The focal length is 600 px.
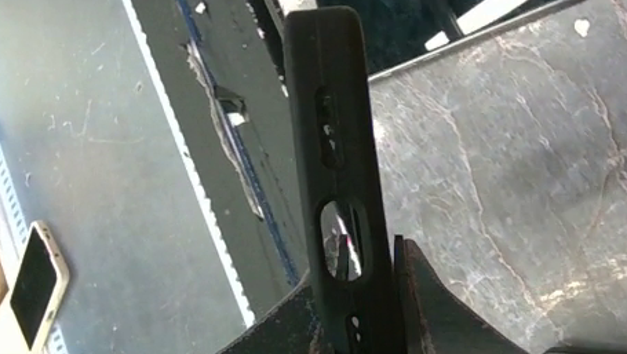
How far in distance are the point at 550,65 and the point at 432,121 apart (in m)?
0.068

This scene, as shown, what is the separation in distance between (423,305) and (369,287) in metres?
0.014

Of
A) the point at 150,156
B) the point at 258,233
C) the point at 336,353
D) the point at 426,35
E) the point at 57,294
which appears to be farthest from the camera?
the point at 57,294

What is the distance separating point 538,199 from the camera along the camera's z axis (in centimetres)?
26.1

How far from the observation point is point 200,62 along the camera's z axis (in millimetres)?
427

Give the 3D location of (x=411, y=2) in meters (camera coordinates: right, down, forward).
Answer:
(0.048, -0.085, 0.286)

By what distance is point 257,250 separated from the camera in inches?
16.19

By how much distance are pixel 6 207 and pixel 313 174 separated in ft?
2.488

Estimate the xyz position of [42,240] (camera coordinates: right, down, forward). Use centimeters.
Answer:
(-28.1, 6.7, 65.5)

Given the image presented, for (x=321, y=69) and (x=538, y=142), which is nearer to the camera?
(x=321, y=69)

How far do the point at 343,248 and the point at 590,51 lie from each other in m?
0.192

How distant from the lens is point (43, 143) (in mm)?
646

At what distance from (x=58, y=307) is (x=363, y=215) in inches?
26.05

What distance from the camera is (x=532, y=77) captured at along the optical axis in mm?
255

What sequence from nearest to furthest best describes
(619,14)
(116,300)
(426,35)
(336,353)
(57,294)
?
(336,353) < (619,14) < (426,35) < (116,300) < (57,294)

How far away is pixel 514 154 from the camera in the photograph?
0.874 feet

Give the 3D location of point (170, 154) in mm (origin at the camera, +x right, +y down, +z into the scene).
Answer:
(-108, -17, 473)

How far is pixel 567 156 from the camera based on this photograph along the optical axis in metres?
0.248

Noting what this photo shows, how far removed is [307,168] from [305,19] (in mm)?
22

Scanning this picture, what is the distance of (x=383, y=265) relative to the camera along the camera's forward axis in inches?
3.51

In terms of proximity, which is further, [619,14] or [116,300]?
[116,300]

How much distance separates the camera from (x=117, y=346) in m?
0.588

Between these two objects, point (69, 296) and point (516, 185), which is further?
point (69, 296)
